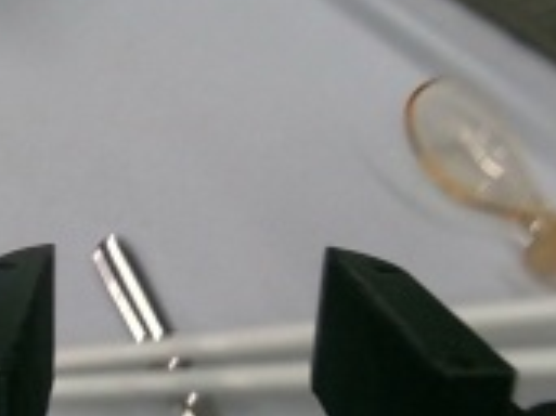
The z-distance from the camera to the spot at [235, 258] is 19.3cm.
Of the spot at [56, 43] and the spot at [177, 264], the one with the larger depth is the spot at [56, 43].
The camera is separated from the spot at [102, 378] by 17.0cm.
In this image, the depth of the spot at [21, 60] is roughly 23.9cm.
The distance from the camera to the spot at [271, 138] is 21.9cm.
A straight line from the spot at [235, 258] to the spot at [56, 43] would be 11.1cm long.
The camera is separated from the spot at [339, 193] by 20.7cm.
